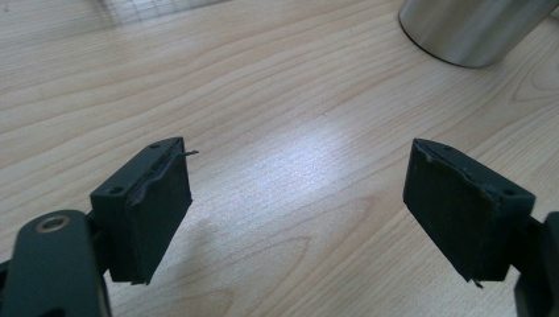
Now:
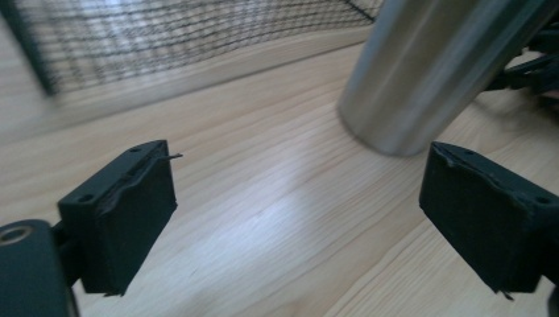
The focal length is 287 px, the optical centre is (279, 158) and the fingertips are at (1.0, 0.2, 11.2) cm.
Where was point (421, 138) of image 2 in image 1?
[494, 48]
